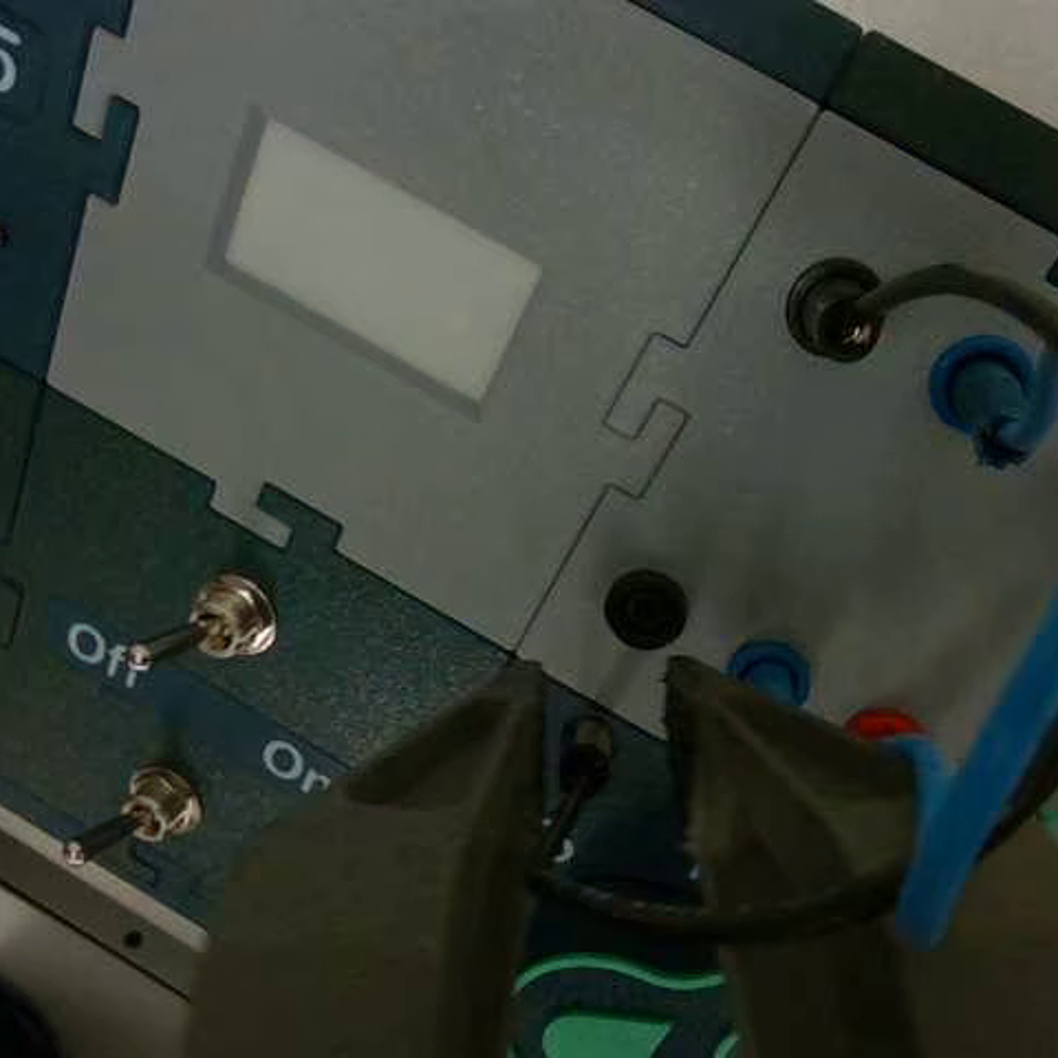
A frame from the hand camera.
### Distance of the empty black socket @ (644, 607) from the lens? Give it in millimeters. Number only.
156

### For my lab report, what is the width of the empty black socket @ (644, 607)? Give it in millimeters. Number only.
14

